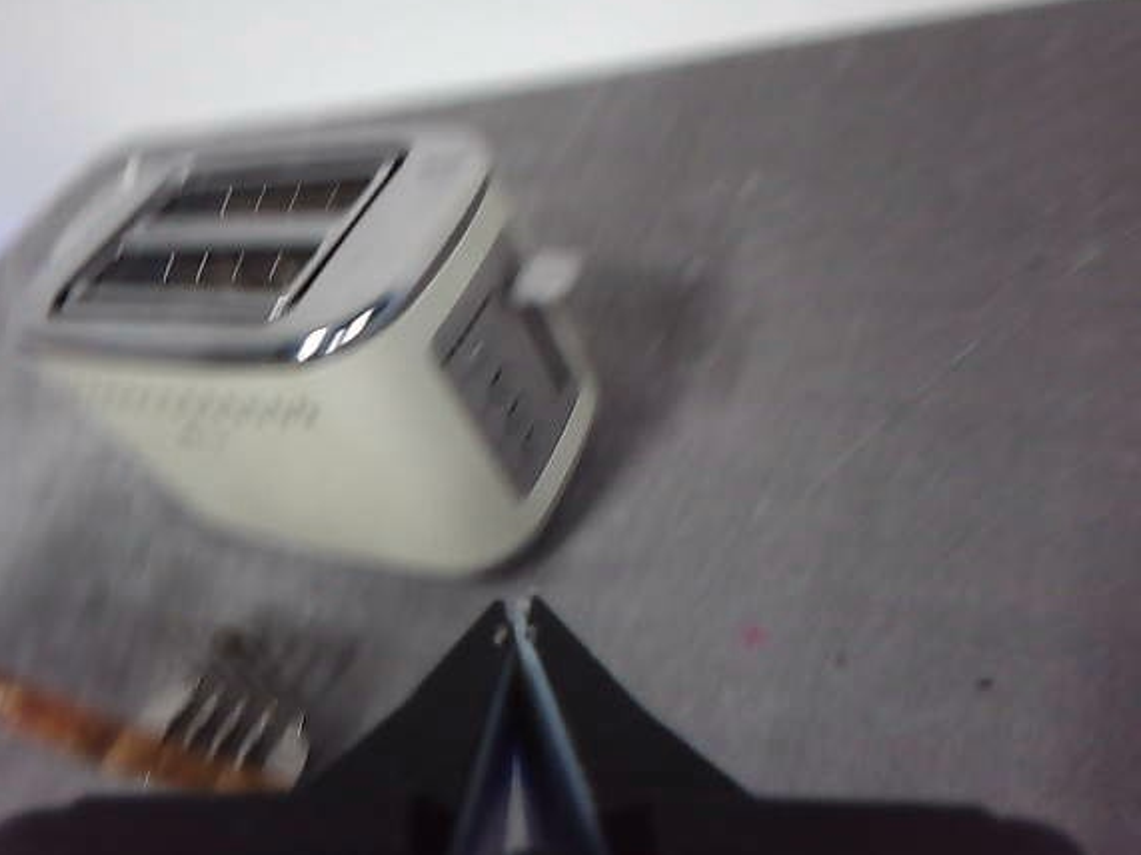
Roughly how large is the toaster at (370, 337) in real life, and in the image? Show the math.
True span ≈ 28.3 cm
Edge pixels: (29, 281), (589, 374)
Apparent span = √((589 - 29)² + (374 - 281)²) = 568 px
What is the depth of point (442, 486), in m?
0.394
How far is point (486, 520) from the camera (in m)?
0.419
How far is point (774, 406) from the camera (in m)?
0.469
